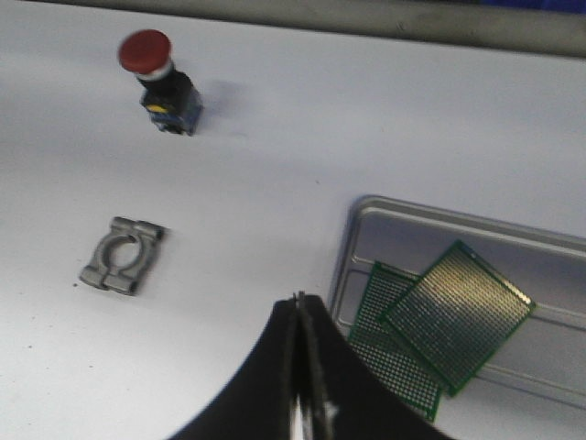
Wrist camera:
Question: Using depth, how far is point (356, 71) from point (250, 411) (centimeters)?
Answer: 36.2 centimetres.

Question: Give me the range from the camera to point (250, 411). Answer in centimeters.
Answer: 6.8 centimetres.

Question: Where along the depth axis is point (201, 291), counting from the camera (centimeters)?
Answer: 31.2 centimetres.

Question: I want to know how far point (584, 334) is from the camera. Answer in centimeters.
Answer: 27.1 centimetres.

Question: Along the viewing direction, how far away is point (304, 171) (centimeters)?
Answer: 34.9 centimetres.

Question: Calculate the distance from point (584, 334) to point (81, 214). Answer in centimeters.
Answer: 35.5 centimetres.

